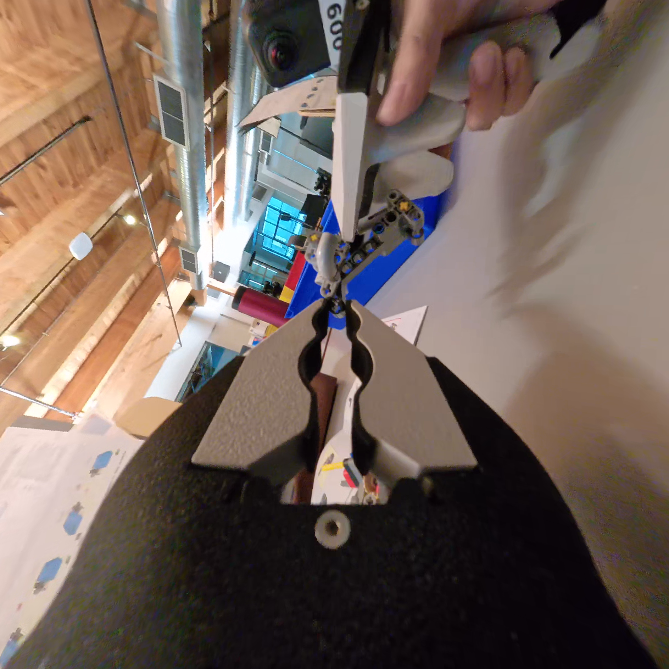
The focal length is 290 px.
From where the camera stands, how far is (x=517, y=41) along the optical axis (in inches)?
5.50

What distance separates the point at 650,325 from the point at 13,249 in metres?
4.295

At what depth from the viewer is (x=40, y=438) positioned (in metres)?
0.488

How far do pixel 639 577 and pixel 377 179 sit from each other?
191mm

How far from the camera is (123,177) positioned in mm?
3513

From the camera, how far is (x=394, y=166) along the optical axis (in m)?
0.168

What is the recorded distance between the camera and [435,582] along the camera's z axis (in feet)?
0.145

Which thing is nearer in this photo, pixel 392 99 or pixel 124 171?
pixel 392 99

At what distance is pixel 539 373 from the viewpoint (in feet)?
0.411

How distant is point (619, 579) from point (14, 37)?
13.028ft

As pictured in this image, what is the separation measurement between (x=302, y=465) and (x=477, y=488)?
41 mm

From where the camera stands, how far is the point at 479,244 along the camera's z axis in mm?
206

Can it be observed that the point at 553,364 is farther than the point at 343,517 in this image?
Yes

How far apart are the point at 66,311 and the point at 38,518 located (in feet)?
15.373

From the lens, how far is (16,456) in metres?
0.482

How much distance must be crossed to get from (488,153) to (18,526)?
746 mm

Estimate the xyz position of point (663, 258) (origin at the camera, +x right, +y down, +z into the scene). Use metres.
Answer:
(0.113, -0.026, 0.098)

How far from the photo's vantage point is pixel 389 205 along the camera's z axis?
5.54 inches

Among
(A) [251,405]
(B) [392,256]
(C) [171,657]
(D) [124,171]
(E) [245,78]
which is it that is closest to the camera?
(C) [171,657]

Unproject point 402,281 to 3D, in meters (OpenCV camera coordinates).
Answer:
(0.077, -0.060, 0.321)

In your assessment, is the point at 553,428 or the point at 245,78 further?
the point at 245,78

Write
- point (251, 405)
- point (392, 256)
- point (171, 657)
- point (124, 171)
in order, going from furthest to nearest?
point (124, 171)
point (392, 256)
point (251, 405)
point (171, 657)

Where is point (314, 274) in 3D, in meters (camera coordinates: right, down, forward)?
(-0.027, -0.080, 0.382)
